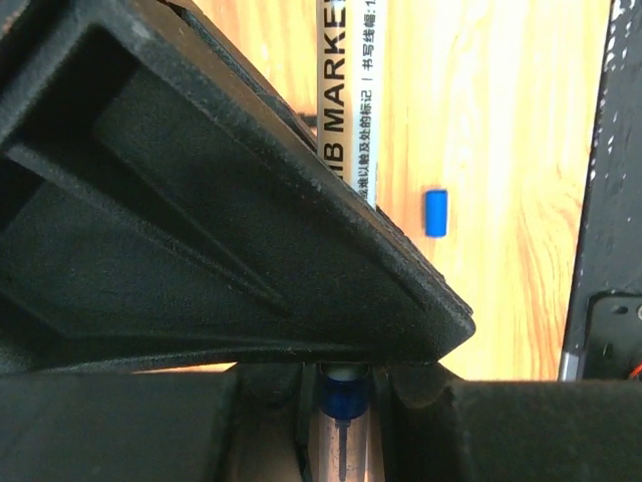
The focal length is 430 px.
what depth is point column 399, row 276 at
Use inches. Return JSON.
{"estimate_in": 3.1}
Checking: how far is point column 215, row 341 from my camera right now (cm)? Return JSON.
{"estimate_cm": 8.2}
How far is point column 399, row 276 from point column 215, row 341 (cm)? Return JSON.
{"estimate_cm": 3.7}
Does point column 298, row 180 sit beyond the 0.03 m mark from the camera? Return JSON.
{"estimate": true}
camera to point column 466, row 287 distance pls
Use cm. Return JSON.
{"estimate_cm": 31.7}
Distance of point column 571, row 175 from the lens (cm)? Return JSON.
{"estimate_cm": 27.6}
